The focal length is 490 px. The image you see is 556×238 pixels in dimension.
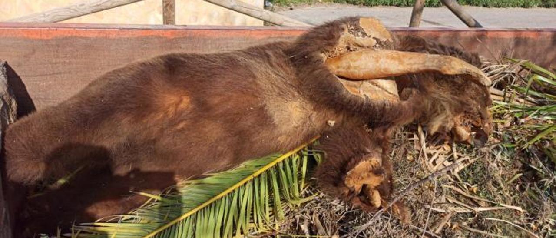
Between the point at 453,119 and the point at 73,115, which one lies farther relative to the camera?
the point at 453,119

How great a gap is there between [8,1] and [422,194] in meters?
7.17

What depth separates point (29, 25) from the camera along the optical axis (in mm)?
3732

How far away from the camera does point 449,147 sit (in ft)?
13.0

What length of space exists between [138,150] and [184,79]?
1.84 ft

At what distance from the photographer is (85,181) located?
320 cm

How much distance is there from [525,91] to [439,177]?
3.81 feet

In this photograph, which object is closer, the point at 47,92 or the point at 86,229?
the point at 86,229

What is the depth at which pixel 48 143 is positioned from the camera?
3047mm

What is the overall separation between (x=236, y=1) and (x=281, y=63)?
5.62ft

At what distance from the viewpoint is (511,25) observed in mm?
17922

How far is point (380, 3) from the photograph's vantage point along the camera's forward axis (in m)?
22.1

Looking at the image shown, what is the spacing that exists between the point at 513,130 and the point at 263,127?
212cm

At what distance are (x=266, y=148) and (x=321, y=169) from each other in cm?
41

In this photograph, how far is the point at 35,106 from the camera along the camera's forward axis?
3934 mm

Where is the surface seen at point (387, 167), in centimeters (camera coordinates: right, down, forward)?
(76, 33, 340)

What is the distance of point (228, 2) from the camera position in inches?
196

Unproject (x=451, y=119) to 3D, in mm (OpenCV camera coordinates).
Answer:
(1319, 2, 3738)

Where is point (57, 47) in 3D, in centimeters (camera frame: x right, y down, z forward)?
(-170, -55, 380)

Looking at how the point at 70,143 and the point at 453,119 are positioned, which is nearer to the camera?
the point at 70,143

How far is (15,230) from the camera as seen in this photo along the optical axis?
326 cm
